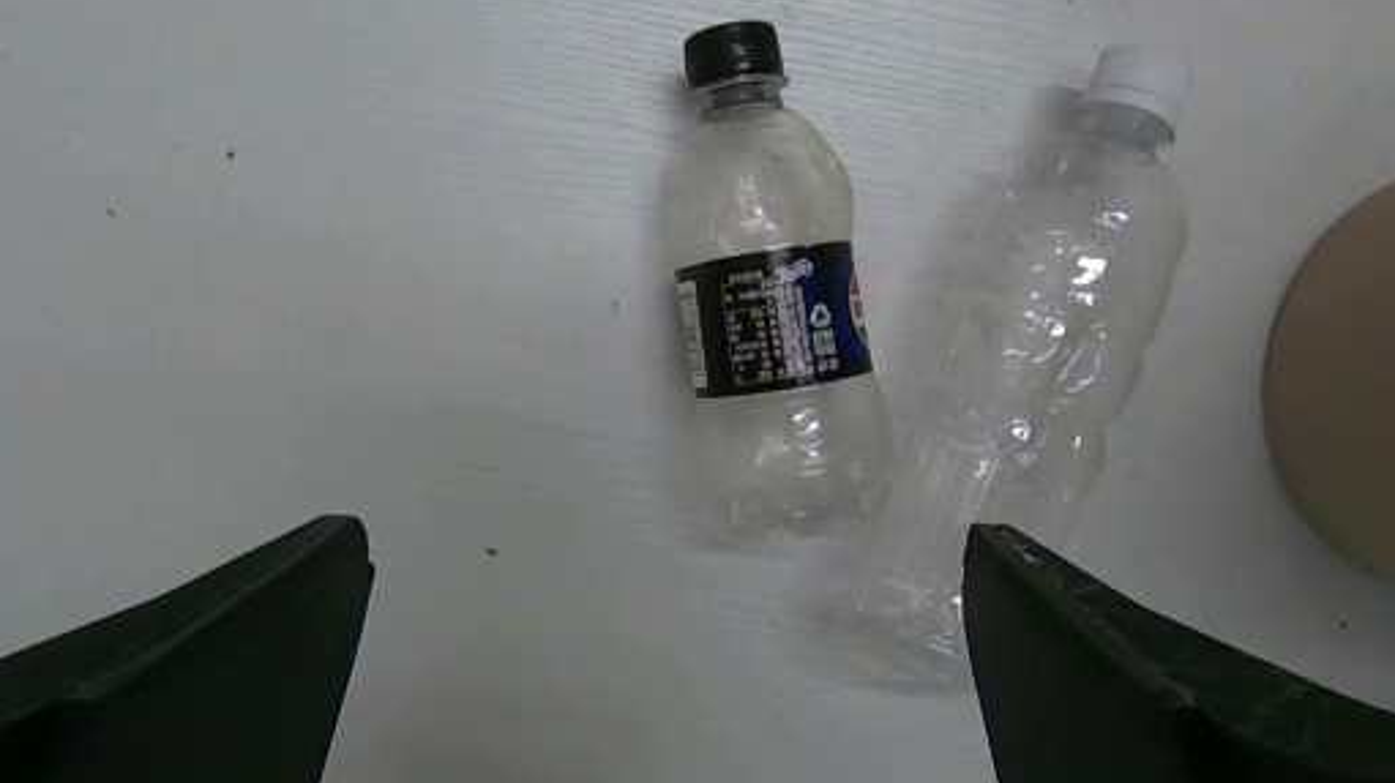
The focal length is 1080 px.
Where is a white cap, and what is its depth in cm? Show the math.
Pixel: (1139, 75)
Endpoints: (1096, 68), (1185, 93)
Span in the image = √((1185 − 1096)² + (93 − 68)²) = 92 px
Physical span ≈ 2.9 cm
Distance from the camera = focal length × physical span ÷ span in the image = 1080 × 2.9 ÷ 92 = 34.0 cm
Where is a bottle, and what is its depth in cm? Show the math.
Pixel: (793, 435)
Endpoints: (728, 27), (808, 533)
Span in the image = √((808 − 728)² + (533 − 27)²) = 512 px
Physical span ≈ 15.6 cm
Distance from the camera = focal length × physical span ÷ span in the image = 1080 × 15.6 ÷ 512 = 32.9 cm
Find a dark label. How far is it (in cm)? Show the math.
Pixel: (768, 317)
Endpoints: (686, 336), (861, 305)
Span in the image = √((861 − 686)² + (336 − 305)²) = 178 px
Physical span ≈ 5.3 cm
Distance from the camera = focal length × physical span ÷ span in the image = 1080 × 5.3 ÷ 178 = 32.2 cm
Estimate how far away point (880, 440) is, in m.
0.334
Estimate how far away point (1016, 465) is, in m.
0.338
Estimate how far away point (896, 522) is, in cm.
37.4
